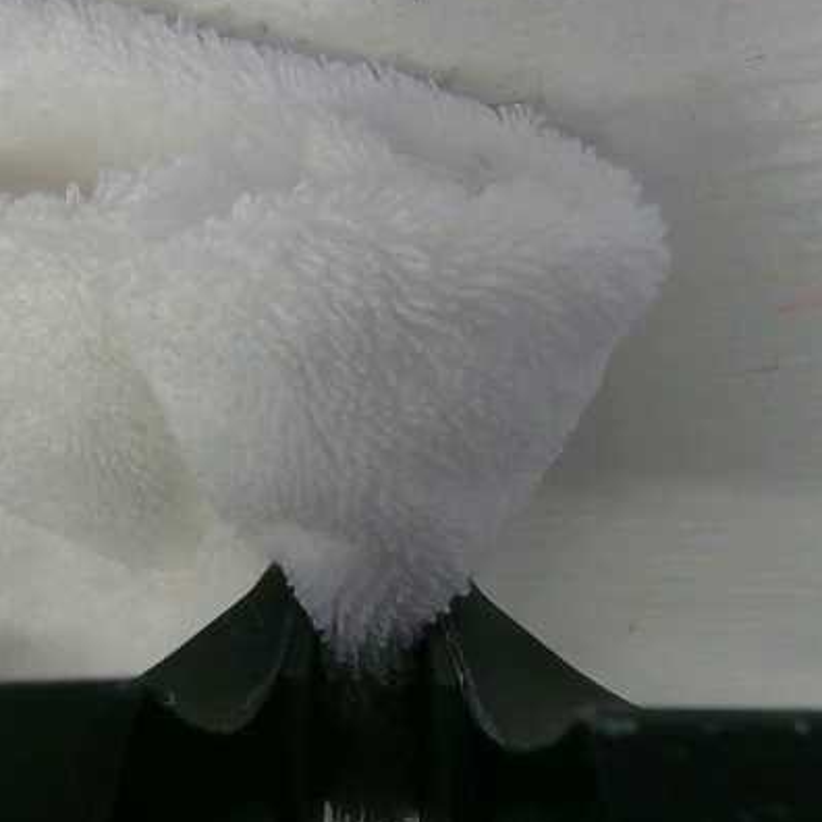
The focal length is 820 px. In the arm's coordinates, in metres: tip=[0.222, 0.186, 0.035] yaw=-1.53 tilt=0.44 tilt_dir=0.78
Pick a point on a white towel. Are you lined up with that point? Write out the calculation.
White towel: pixel (102, 306)
Where the gripper would land: (413, 468)
Gap right in the picture ≈ -0.041 m
Gap up in the picture ≈ 0.045 m
Picture right, in the arm's axes = (cos(yaw), sin(yaw)) = (cos(-1.53), sin(-1.53)) = (0.041, -0.999)
Picture up, in the arm's axes = (-sin(yaw), cos(yaw)) = (0.999, 0.041)
Move = gap right × picture right + gap up × picture up = -0.041 × (0.041, -0.999) + 0.045 × (0.999, 0.041) = (0.043, 0.043) m
New position = tip + move = (0.222, 0.186) + (0.043, 0.043) = (0.265, 0.229) m
Length of the move = √(0.043² + 0.043²) = 0.061 m
Lined up (within 0.02 m)? 0.061 ≥ 0.02, so no
